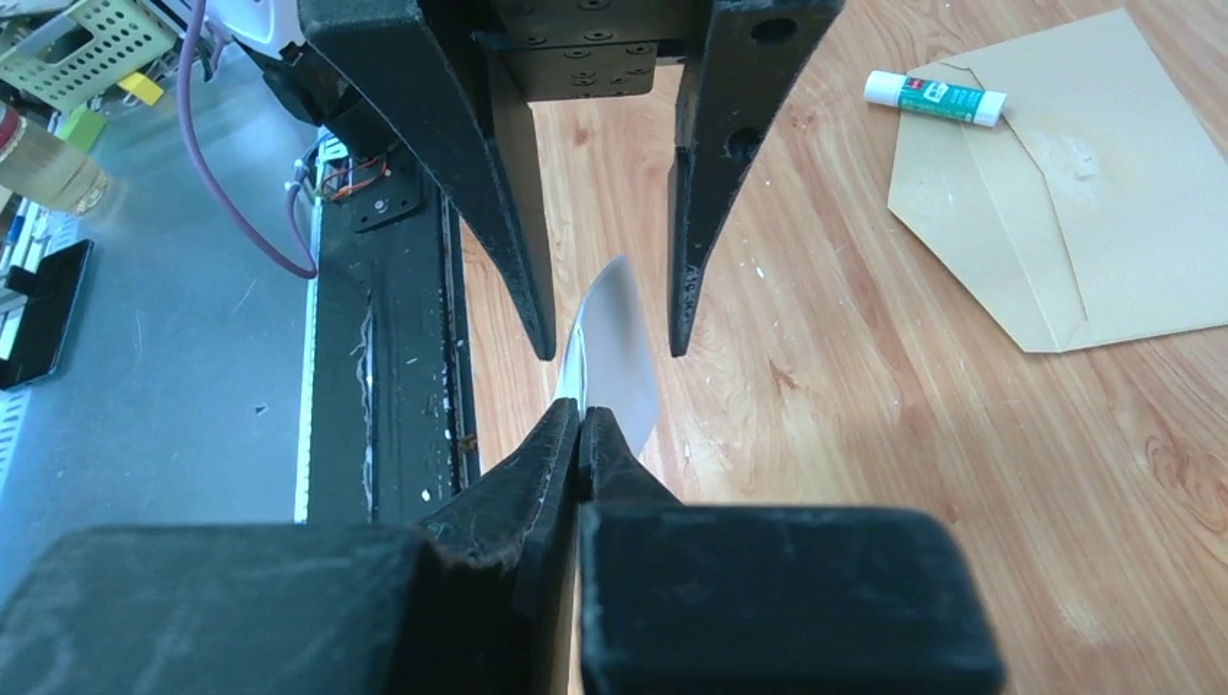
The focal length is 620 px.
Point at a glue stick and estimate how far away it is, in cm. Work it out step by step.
Pixel: (944, 100)
Edge pixels: (867, 84), (1001, 111)
Apparent size = sqrt((1001 - 867)^2 + (111 - 84)^2) = 137 px
True size: about 8.2 cm
Distance from the camera = focal length * true size / apparent size = 620 * 8.2 / 137 = 37.1 cm
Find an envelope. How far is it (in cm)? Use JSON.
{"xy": [1063, 203], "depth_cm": 35.3}
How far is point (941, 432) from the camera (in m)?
0.329
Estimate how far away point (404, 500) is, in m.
0.422
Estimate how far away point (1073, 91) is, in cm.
37.9
